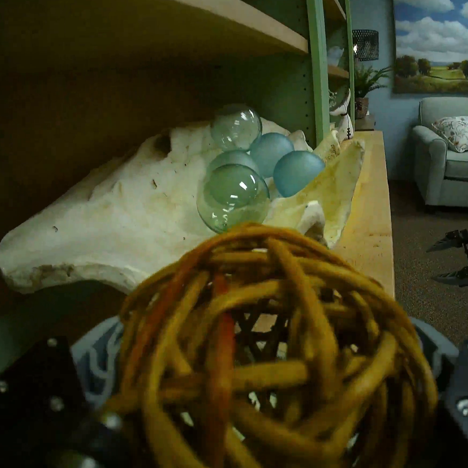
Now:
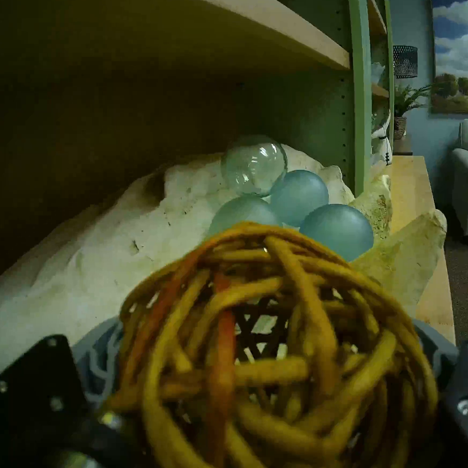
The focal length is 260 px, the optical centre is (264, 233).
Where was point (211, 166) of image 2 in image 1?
[203, 129]
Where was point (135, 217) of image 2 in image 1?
[151, 163]
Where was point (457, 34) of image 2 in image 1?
[417, 18]
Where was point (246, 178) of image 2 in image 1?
[229, 139]
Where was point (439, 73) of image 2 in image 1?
[399, 55]
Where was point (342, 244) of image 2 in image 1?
[304, 175]
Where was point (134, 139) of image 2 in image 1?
[138, 111]
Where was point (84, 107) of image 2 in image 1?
[101, 84]
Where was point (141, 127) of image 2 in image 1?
[143, 101]
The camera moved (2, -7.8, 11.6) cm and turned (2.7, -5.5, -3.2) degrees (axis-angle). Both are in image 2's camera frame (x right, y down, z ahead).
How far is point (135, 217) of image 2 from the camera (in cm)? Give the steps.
Same point in image 1: (151, 163)
Lens distortion: small
With the camera's turn undone = (151, 163) rotated by (-2.7, 5.5, 3.2) degrees = (184, 173)
Parallax in x = 184 - 135 = 49 px
Pixels from centre = 184 - 264 = -80 px
Depth = (focal length · move right - pixels from centre · move ahead) / parallax = (260 · 2 - (-80) · 11.6) / 49 = (520 - (-928)) / 49 = 1448 / 49 = 29.6 cm
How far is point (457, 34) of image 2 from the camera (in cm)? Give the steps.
Same point in image 1: (417, 18)
Lens distortion: too large to triangulate
Depth by eye ≈ 189.3 cm
